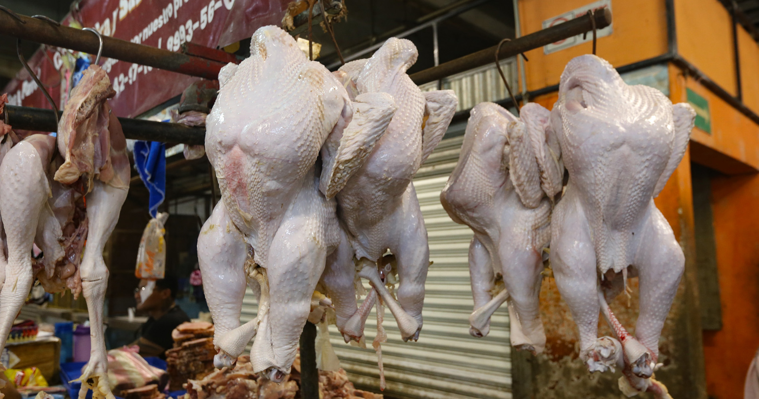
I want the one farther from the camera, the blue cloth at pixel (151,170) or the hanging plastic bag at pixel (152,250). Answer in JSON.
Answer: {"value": "hanging plastic bag"}
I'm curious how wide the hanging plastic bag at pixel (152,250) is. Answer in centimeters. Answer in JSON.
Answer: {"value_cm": 6.3}
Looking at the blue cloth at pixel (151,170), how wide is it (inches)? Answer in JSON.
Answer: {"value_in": 2.2}
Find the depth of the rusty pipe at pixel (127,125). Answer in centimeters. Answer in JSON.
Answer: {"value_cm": 81.8}
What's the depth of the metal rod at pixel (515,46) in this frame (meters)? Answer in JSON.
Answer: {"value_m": 0.839}
